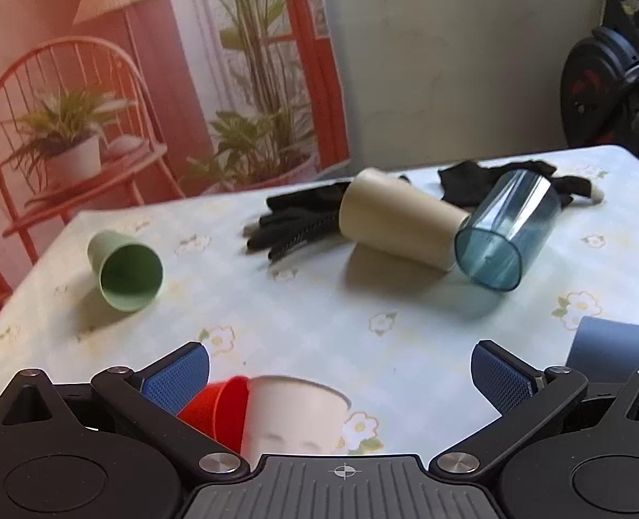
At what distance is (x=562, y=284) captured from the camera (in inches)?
11.76

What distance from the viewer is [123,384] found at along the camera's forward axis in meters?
0.085

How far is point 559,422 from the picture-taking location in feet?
0.222

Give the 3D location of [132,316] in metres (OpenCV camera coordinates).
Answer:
(-0.192, 0.059, 0.381)

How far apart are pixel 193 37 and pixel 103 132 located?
29.7 cm

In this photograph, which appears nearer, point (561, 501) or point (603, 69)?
point (561, 501)

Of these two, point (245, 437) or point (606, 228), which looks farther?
point (606, 228)

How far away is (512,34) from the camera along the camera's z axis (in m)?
1.111

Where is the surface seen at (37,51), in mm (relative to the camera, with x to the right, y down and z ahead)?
(-607, -431, 616)

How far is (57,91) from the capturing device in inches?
27.15

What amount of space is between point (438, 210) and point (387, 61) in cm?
109.7

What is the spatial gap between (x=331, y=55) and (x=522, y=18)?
2.326 ft

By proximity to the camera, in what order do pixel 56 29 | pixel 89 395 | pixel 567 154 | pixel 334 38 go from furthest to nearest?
pixel 334 38 > pixel 56 29 > pixel 567 154 > pixel 89 395

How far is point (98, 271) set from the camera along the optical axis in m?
0.350

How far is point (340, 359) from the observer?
11.72 inches

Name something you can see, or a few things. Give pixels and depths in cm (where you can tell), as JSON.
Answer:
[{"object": "clear blue cup", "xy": [507, 231]}, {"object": "beige cup", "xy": [399, 220], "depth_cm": 33.8}, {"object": "table", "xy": [413, 321], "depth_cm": 31.1}, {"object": "printed backdrop", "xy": [114, 33], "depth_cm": 69.6}, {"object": "white paper cup", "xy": [293, 418], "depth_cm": 20.7}, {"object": "red cup", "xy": [217, 408], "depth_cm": 21.5}]

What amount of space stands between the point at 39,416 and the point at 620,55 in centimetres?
122.6

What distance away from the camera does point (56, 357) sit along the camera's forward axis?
0.352 metres
